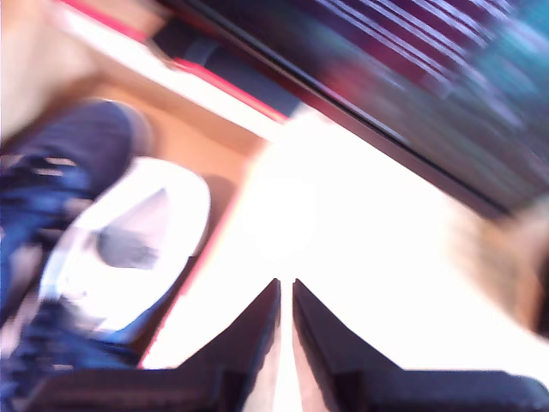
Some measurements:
Prompt: Taking depth into account, what's the distance between the point at <66, 89> and the point at <231, 303>, in centimeters?
Response: Estimated: 24.8 centimeters.

Prompt: Does the point at <88, 58> appear closer to the camera than the point at <372, 33> in this picture? Write 1 for yes and 0 for no.
Response: 0

Prompt: What's the camera's distance to the point at <66, 89>, in centimeters?
Response: Roughly 36.2 centimeters from the viewpoint.

Prompt: The point at <281, 99> closer than the point at <484, 246>? Write 1 for yes and 0 for no.
Response: 1

Prompt: Where along the depth axis is the point at <329, 203>, counting from the camera, in centimeters?
Response: 38.8 centimeters from the camera.

